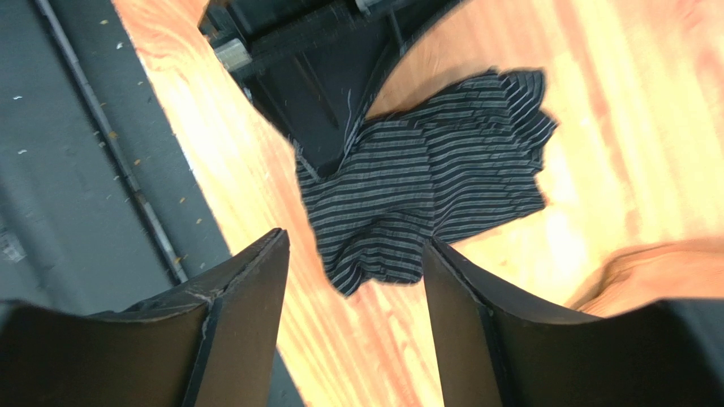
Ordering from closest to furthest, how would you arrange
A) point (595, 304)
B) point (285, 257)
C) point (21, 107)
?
point (285, 257), point (21, 107), point (595, 304)

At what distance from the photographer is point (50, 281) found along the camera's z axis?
20.2 cm

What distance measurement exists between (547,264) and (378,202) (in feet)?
0.432

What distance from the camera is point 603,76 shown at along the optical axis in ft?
0.831

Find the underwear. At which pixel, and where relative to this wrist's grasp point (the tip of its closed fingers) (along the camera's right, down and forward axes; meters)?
[433,182], offset (0.048, -0.029, 0.079)

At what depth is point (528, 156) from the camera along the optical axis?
24.2 cm

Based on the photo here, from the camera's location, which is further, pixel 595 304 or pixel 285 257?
pixel 595 304

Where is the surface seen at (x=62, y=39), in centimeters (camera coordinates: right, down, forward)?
(-17.4, -9.6, 21.3)

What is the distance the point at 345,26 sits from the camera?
0.404 feet

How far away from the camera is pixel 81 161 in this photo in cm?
20.4

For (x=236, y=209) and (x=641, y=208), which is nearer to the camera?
(x=236, y=209)

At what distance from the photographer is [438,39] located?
9.19 inches

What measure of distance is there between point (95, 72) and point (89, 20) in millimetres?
29

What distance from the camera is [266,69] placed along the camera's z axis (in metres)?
0.139

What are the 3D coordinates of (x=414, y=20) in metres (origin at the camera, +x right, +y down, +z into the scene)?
(0.021, -0.067, 0.133)

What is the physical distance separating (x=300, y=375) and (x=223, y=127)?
0.163 meters

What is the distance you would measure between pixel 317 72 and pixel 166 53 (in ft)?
0.389

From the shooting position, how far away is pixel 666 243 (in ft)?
0.883
